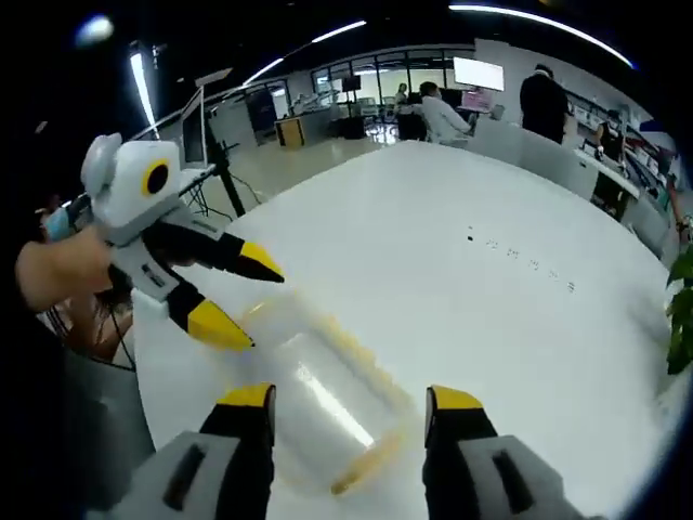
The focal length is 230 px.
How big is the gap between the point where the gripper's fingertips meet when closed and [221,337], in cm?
9.8

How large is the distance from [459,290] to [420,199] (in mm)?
264

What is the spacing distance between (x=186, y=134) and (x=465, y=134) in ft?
6.783

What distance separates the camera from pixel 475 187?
48.8 centimetres

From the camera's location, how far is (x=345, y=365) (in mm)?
239

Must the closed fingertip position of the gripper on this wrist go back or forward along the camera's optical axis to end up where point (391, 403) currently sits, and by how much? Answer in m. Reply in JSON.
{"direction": "forward", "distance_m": 0.074}

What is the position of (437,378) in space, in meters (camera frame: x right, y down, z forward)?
(0.094, 0.105, 0.209)

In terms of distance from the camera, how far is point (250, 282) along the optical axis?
36.2 cm

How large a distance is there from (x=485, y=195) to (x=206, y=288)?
25.38 inches

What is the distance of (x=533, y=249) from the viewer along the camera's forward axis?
30.9 cm

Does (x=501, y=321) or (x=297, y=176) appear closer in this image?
(x=501, y=321)

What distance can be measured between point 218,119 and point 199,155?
5.121 metres

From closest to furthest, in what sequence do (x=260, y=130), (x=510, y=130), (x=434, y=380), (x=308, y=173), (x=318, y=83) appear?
(x=434, y=380) < (x=510, y=130) < (x=308, y=173) < (x=318, y=83) < (x=260, y=130)

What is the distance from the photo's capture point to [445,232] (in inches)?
14.71

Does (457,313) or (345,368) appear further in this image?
(457,313)

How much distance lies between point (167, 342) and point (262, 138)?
560.1 cm

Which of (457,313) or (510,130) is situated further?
(510,130)

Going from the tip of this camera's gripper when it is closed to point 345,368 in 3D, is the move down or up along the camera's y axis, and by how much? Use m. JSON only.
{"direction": "down", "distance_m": 0.044}

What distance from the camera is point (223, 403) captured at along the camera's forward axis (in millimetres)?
77

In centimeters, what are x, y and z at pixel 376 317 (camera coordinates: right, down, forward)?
(3.4, 5.0, 27.8)

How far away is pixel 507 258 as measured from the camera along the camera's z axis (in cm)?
30.7

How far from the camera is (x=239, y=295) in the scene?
1.130 ft

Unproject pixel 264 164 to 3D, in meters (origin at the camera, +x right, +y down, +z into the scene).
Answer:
(-1.547, -2.106, 3.653)

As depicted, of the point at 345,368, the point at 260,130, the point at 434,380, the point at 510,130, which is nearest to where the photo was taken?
the point at 434,380

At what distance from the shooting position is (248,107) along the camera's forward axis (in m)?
3.774

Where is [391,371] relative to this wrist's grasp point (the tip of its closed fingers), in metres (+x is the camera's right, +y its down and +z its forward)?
(0.034, 0.044, 0.098)

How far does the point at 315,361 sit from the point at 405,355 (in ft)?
0.333
